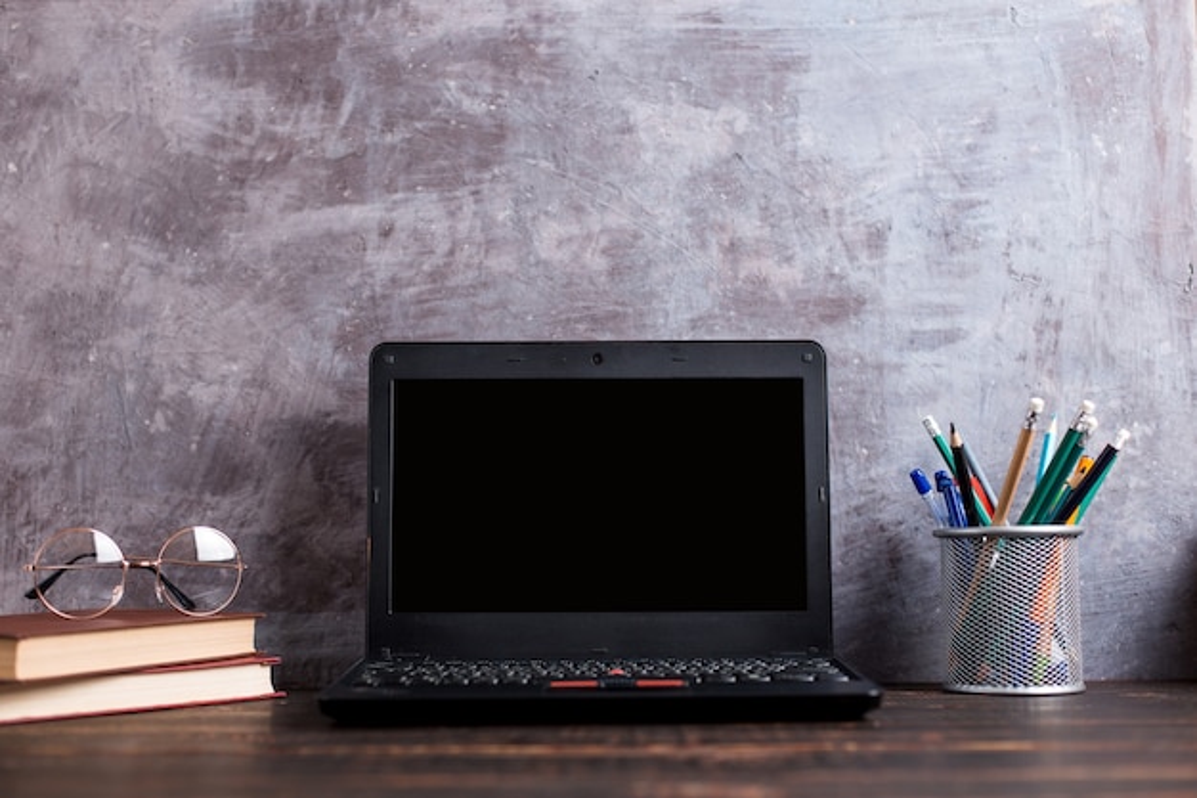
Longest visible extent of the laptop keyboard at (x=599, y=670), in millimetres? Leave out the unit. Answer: 277
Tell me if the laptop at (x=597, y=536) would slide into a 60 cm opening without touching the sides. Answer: yes
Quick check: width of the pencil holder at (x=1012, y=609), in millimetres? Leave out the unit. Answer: 80
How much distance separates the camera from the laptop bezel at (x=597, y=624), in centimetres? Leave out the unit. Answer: 122.7
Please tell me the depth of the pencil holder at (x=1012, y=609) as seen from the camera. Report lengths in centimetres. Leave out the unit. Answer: 120.9
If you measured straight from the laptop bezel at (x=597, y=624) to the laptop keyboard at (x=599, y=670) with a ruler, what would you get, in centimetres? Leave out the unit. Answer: 6.1
